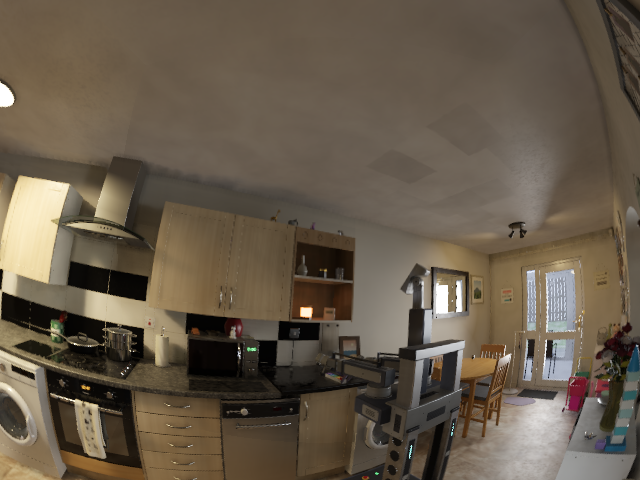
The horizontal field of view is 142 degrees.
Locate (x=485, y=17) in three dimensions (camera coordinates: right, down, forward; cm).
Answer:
(57.1, -76.7, 51.8)

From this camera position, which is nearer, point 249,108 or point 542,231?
point 249,108

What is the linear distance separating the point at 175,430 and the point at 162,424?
0.09 meters

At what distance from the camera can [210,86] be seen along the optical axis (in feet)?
3.21

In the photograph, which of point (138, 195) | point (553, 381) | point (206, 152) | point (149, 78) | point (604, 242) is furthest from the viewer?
point (553, 381)

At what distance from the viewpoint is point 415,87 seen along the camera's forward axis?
943 mm

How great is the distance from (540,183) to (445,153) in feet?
3.28

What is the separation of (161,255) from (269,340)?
111.8cm

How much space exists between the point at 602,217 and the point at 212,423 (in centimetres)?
442.1

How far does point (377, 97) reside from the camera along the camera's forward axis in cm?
104.1

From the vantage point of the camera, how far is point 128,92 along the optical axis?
0.91 m

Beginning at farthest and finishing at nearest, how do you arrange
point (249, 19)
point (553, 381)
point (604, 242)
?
point (553, 381)
point (604, 242)
point (249, 19)

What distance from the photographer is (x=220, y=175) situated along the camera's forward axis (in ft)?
6.16

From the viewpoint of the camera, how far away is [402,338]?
2721mm

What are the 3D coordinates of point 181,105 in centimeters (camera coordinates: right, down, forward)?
(-72.1, -70.0, 108.3)

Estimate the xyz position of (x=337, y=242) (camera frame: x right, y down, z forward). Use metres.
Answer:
(0.147, 0.021, 2.170)

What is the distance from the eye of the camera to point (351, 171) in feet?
5.75

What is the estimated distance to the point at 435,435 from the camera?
3.504ft

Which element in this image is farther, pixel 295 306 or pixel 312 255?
pixel 312 255

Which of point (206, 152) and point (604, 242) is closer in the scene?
point (206, 152)

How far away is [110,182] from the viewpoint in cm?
144.7

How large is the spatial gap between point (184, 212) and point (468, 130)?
1.86 meters

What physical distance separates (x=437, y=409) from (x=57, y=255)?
2.59m
